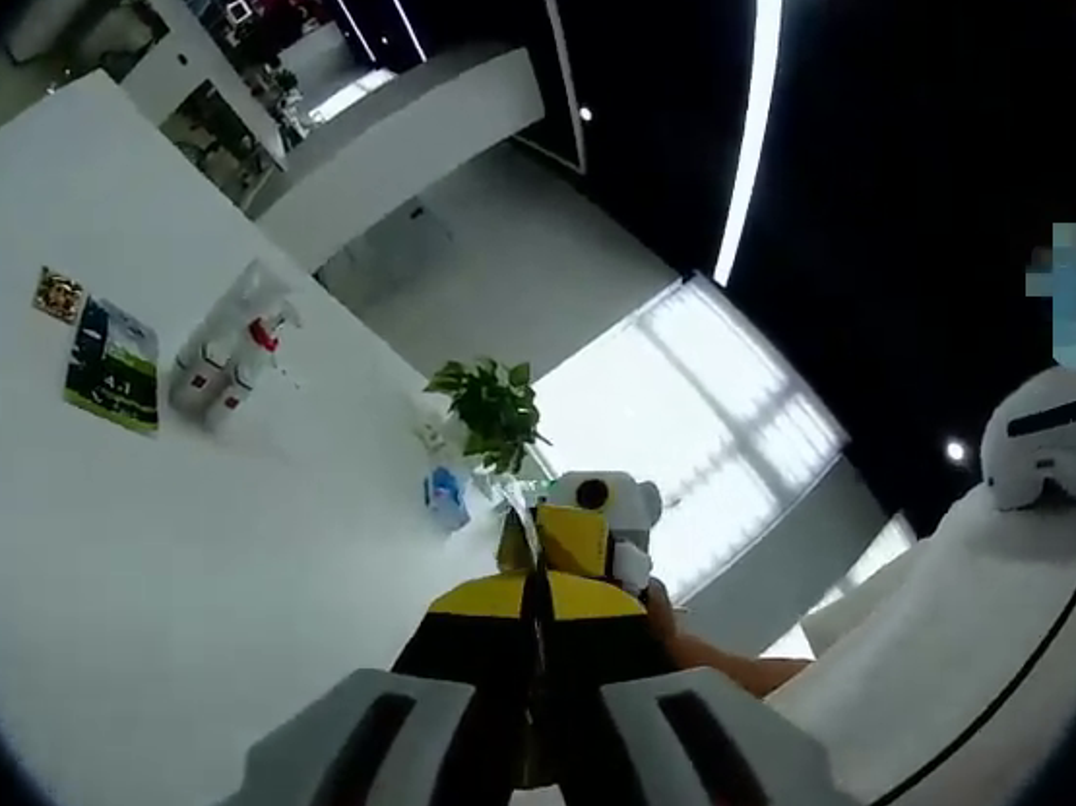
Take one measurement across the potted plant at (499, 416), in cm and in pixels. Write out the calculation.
True span ≈ 33.8 cm
Endpoints: (468, 363), (524, 458)
Span in pixels = √((524 - 468)² + (458 - 363)²) = 110 px
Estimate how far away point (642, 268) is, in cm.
285.4
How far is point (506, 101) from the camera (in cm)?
242.4
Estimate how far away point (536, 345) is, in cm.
277.6
